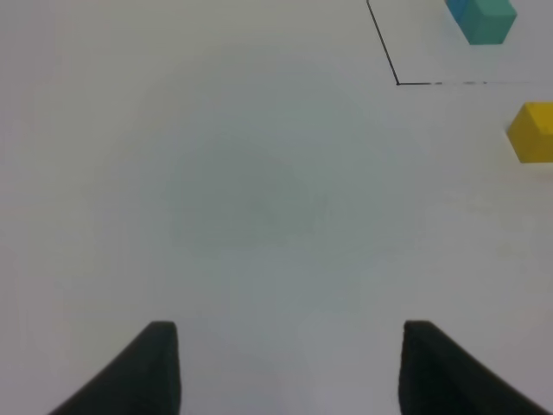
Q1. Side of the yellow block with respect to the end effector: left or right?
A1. Right.

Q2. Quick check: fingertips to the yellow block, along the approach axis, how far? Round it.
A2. 0.36 meters.

